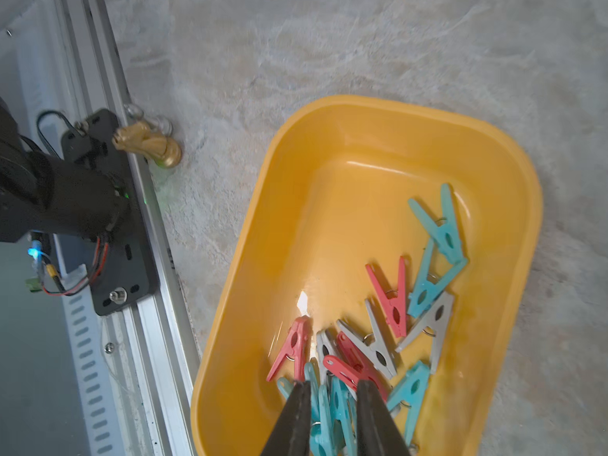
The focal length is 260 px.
Does 0.1 metres of forward motion undershoot the red peg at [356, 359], in terms of where the gripper's fingertips end up?
nope
are your jaws left of the red peg?
yep
In which horizontal direction in the image must the red clothespin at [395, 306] be moved to line up with the gripper?
left
gripper goes 0.06 metres forward, fingertips short of the red clothespin?
yep
